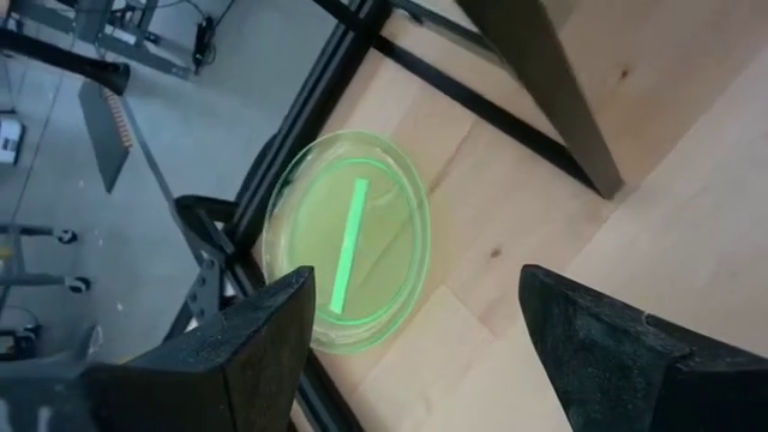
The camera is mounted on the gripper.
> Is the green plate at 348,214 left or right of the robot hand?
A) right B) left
B)
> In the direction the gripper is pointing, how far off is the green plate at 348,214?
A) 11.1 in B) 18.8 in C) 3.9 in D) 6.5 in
D)
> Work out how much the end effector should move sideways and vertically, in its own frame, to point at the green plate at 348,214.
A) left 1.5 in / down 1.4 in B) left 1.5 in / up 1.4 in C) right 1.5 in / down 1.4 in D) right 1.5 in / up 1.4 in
A)
